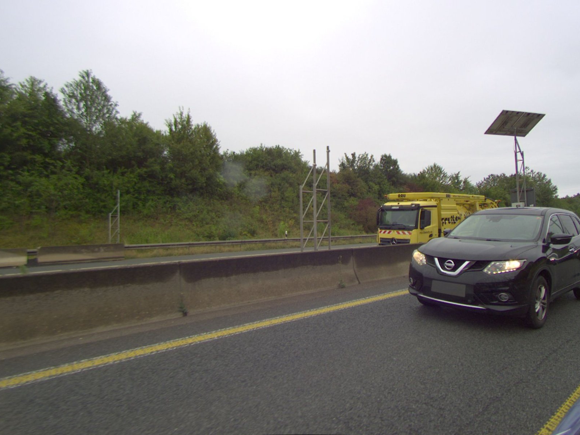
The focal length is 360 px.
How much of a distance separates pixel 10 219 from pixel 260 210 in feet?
65.0

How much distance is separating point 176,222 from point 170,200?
3.15m

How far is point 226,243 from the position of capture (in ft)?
85.3

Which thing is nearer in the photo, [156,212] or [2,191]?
[2,191]

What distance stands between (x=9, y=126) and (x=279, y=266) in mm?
28181

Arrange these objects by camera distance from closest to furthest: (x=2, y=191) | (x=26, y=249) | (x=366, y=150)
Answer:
(x=26, y=249) < (x=2, y=191) < (x=366, y=150)

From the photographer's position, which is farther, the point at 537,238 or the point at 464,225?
the point at 464,225

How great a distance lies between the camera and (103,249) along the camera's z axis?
2066 centimetres

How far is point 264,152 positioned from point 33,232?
1009 inches

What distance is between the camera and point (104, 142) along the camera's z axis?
28941 millimetres

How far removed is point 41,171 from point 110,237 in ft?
30.2

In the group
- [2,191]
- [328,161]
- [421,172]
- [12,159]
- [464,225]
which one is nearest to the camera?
[464,225]

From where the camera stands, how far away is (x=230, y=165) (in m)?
41.3

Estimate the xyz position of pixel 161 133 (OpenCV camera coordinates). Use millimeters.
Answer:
(-11275, -7143, 32143)

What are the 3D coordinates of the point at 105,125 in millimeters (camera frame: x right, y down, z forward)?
(-14138, -6784, 28272)

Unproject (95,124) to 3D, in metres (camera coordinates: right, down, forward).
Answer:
(-15.64, -7.20, 29.74)

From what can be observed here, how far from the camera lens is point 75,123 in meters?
27.6

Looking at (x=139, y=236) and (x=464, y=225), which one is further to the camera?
(x=139, y=236)

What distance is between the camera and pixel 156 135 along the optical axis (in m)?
32.0

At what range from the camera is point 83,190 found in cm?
2793

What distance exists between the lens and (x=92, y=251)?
799 inches

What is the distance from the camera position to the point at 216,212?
3342cm

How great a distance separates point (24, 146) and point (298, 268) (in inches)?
1121
